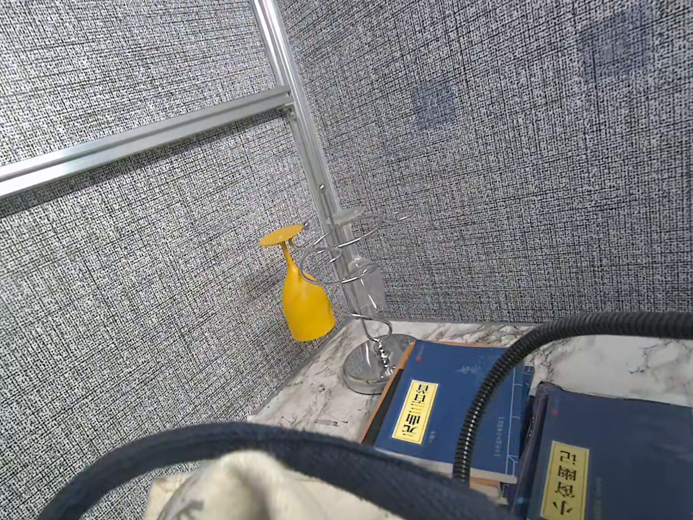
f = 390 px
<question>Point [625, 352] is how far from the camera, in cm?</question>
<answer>56.1 centimetres</answer>
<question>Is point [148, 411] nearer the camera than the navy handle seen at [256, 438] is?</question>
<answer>No</answer>
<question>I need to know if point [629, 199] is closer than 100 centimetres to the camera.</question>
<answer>Yes</answer>
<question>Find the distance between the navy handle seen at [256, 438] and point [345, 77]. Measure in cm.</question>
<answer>78.5 centimetres</answer>
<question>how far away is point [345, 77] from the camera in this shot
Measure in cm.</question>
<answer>78.7 centimetres</answer>
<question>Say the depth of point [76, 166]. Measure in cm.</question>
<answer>49.0 centimetres</answer>
